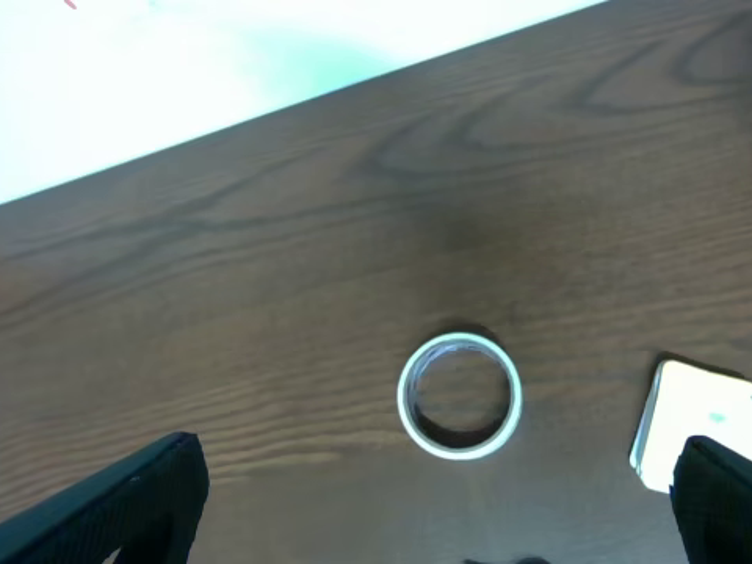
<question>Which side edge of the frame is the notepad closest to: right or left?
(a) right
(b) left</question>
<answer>a</answer>
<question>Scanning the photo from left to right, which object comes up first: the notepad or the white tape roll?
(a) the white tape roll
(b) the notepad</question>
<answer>a</answer>
